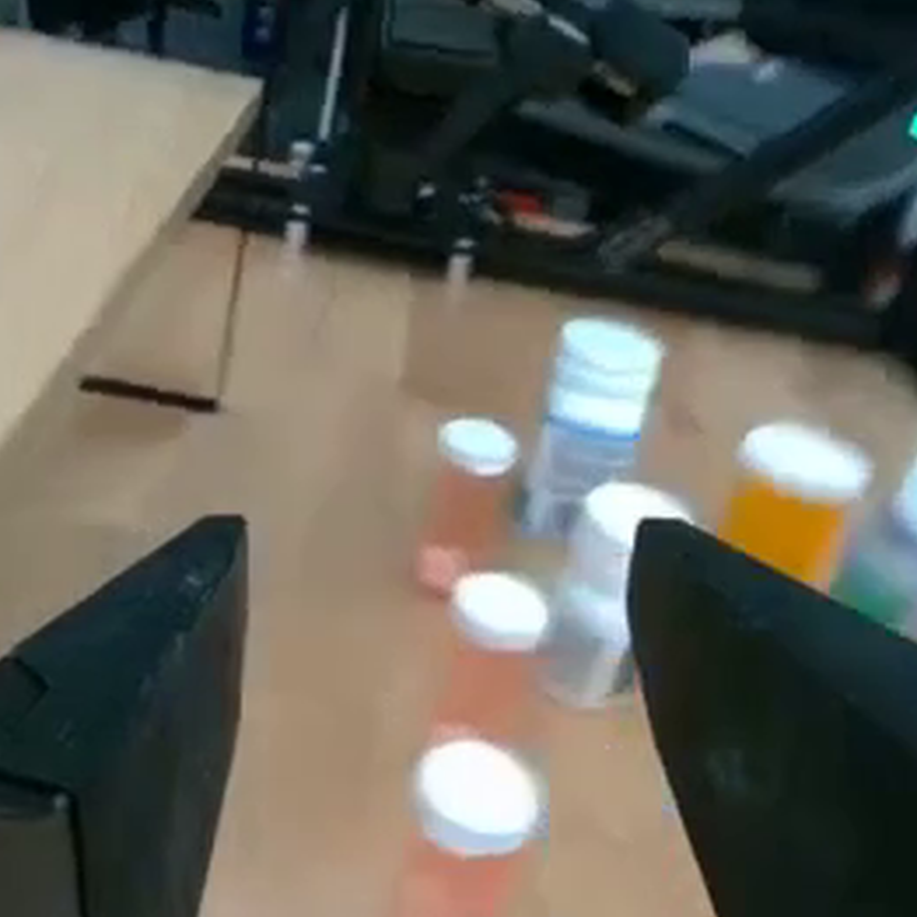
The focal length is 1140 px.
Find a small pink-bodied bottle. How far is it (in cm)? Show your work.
Location: (477, 792)
Edge pixels: (409, 864), (511, 888)
Span in the image = sqrt((511 - 409)^2 + (888 - 864)^2) = 105 px
Real span: about 2.4 cm
Distance from the camera = focal length * real span / span in the image = 1140 * 2.4 / 105 = 26.1 cm
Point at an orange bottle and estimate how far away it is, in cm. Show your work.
Location: (502, 614)
Edge pixels: (451, 654), (534, 667)
Span in the image = sqrt((534 - 451)^2 + (667 - 654)^2) = 84 px
Real span: about 2.3 cm
Distance from the camera = focal length * real span / span in the image = 1140 * 2.3 / 84 = 31.2 cm
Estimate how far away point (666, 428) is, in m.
0.619
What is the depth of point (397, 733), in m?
0.354
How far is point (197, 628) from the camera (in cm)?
8.7
